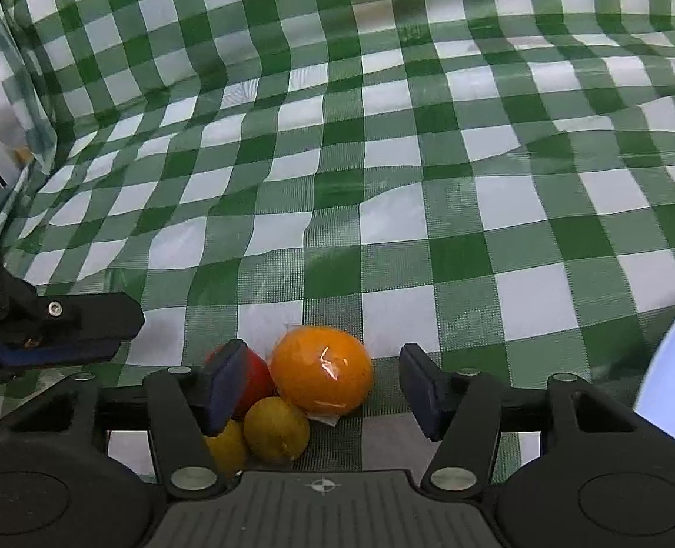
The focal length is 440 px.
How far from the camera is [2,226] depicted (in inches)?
11.79

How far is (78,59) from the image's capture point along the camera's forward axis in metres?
0.335

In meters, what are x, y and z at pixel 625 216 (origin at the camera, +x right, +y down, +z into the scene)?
(0.144, -0.027, 0.185)

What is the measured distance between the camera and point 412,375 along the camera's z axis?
0.111 metres

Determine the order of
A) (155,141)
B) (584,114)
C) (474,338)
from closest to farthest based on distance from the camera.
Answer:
(474,338), (584,114), (155,141)

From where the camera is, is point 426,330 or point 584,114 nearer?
point 426,330

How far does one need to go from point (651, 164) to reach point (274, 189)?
8.76 inches

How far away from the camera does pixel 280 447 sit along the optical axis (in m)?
0.156

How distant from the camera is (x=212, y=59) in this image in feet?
1.124

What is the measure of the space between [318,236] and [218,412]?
0.139 meters

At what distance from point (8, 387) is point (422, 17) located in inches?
15.93

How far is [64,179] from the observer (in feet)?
1.115

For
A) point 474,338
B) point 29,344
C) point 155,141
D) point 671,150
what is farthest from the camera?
point 155,141

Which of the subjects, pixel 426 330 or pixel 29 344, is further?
pixel 426 330

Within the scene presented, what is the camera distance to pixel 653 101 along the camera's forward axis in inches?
8.62

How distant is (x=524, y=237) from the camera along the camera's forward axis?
0.636ft

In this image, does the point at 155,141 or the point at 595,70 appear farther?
the point at 155,141

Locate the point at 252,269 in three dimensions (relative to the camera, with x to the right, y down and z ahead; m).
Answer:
(-0.043, -0.002, 0.218)

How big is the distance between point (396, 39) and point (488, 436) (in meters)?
0.341

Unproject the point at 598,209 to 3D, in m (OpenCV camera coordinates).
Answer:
(0.132, -0.031, 0.192)

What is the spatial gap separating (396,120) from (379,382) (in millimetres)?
171

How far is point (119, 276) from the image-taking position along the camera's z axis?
0.233 meters

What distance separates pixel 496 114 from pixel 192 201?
203 millimetres
